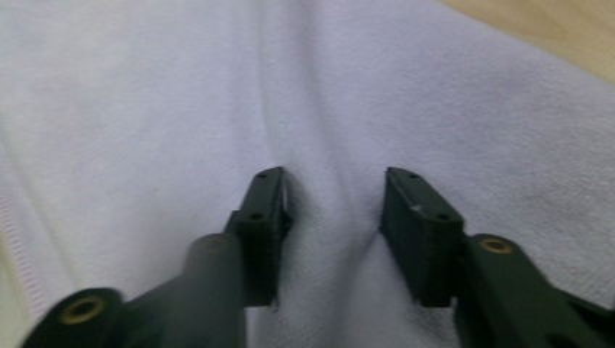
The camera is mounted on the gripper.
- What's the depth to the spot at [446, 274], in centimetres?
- 7.0 centimetres
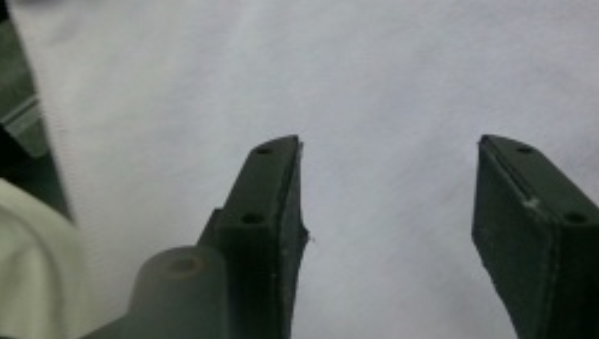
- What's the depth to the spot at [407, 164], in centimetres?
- 17.4 centimetres
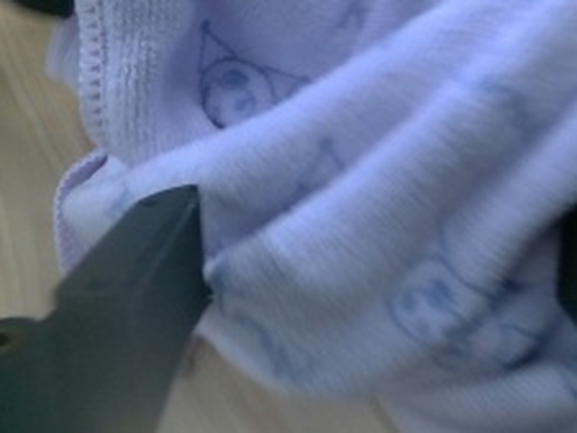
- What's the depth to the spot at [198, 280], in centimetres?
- 9.7 centimetres
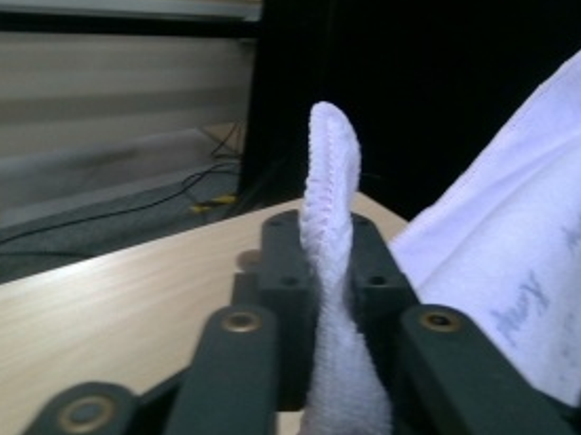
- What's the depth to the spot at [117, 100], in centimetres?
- 150.9 centimetres
